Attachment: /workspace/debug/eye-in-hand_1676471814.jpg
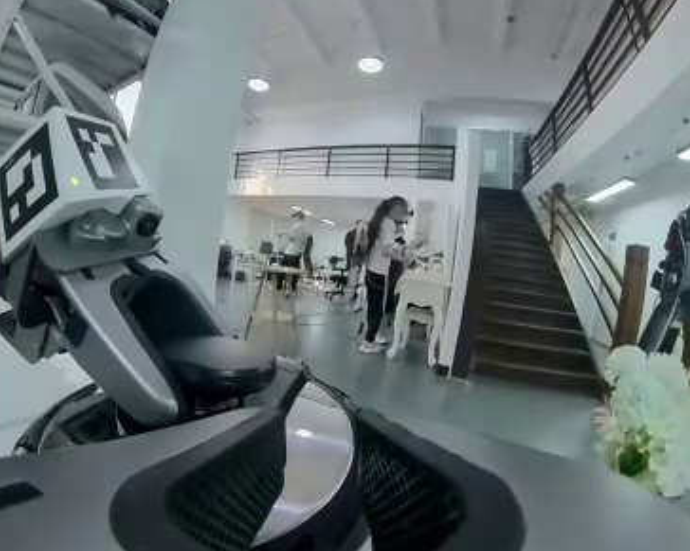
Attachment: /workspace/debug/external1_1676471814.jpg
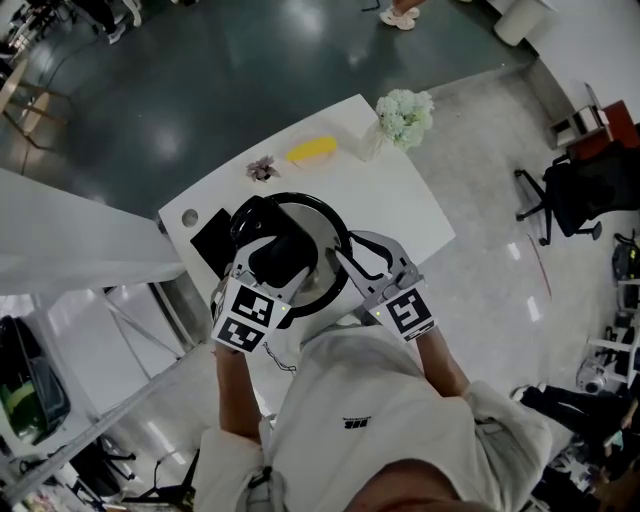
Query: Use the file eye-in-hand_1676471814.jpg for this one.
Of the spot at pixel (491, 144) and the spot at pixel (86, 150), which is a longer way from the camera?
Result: That's the spot at pixel (491, 144).
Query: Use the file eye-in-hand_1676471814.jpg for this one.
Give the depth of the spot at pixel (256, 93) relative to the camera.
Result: Approximately 22.6 feet.
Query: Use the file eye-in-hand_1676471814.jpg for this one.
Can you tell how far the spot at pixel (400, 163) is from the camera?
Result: The camera is 20.6 feet from the spot at pixel (400, 163).
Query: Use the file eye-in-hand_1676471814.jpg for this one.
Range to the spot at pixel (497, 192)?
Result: I'd say 18.1 feet.
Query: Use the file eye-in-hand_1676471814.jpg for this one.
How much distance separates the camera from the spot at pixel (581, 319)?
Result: The spot at pixel (581, 319) sits about 8.6 feet away.
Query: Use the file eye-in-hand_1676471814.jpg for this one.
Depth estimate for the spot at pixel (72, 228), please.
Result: It's roughly 0.4 feet from the lens.
